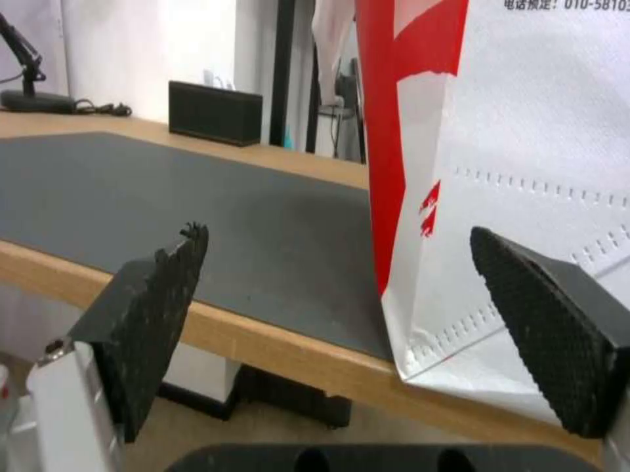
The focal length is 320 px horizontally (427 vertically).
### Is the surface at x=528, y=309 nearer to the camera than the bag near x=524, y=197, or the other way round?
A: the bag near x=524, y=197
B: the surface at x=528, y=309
B

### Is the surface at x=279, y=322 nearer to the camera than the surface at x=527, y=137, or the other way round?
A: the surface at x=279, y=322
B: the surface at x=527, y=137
B

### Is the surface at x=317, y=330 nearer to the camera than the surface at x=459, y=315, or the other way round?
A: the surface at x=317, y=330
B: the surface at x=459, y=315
B

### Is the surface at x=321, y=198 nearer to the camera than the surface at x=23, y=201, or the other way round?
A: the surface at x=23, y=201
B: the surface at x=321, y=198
A

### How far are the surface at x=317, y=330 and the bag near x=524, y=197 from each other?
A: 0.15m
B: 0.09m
A

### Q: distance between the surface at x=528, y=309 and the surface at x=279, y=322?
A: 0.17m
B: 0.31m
A

